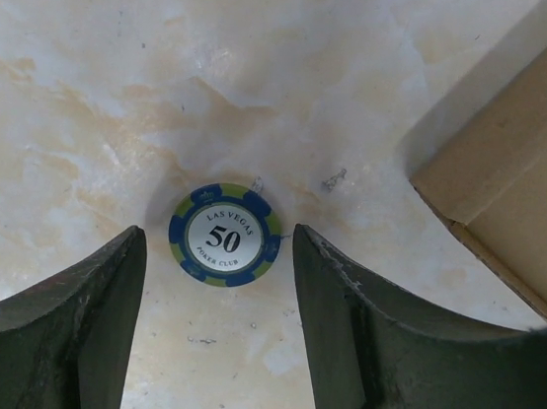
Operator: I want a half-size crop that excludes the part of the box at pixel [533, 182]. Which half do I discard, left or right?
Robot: right
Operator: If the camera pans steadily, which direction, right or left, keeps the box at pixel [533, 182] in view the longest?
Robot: right
